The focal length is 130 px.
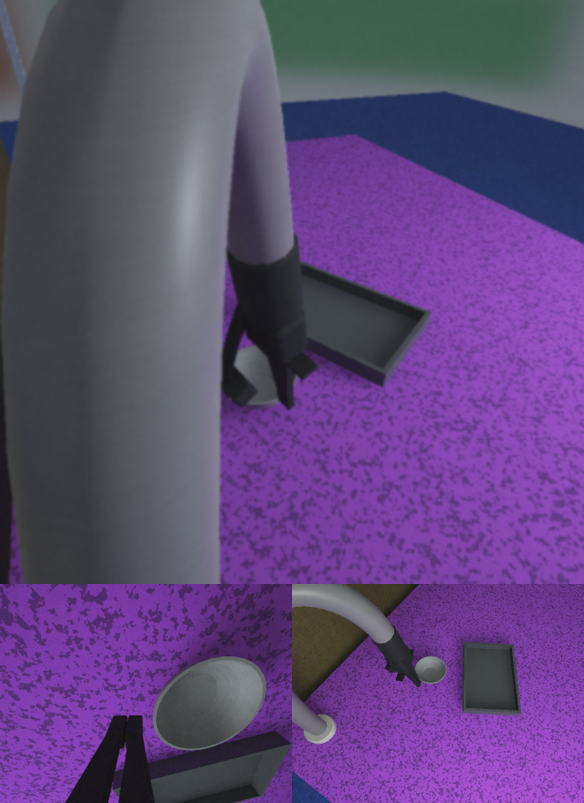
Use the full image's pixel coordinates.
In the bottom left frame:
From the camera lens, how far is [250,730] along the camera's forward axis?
206mm

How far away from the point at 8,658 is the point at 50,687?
0.037 metres

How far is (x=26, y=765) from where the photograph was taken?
18.3cm

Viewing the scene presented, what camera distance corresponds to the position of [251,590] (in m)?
0.111

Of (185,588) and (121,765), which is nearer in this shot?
(185,588)

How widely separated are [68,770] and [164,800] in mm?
210

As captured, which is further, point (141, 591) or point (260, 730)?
point (260, 730)

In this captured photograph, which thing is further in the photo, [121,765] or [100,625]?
[121,765]

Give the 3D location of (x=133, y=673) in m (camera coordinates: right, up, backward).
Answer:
(-0.013, 0.020, -0.135)

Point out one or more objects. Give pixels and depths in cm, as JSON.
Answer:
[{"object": "tray", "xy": [218, 778], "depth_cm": 26.7}, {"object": "bowl", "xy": [208, 702], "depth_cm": 16.2}]

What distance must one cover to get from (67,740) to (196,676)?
173 millimetres

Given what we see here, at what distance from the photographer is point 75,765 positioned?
0.642 ft

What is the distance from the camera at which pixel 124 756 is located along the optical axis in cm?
19.9

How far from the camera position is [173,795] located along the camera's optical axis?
0.919 feet

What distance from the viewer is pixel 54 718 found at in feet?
0.492

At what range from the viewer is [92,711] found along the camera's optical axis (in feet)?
0.497

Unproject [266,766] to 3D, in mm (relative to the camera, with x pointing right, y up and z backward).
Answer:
(216, -131, -242)

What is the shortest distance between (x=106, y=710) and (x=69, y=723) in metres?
0.047
